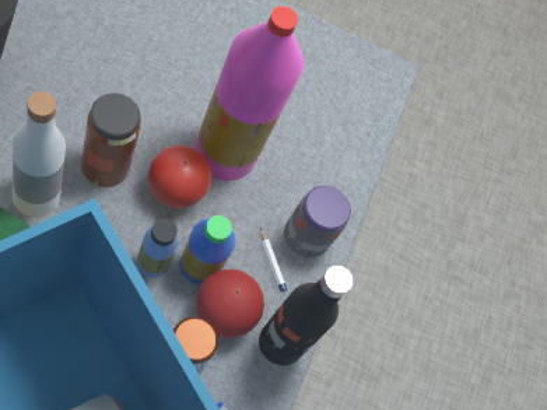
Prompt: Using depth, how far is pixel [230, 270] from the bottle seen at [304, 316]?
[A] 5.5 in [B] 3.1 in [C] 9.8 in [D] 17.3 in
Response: A

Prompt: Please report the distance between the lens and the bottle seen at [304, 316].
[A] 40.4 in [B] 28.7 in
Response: A

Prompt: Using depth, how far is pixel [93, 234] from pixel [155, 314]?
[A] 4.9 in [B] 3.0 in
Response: A

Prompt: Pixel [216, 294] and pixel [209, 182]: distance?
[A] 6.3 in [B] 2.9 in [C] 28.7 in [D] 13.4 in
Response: A

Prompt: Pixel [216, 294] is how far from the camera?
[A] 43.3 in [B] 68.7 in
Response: A

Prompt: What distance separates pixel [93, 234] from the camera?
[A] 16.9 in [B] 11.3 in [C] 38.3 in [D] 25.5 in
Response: C

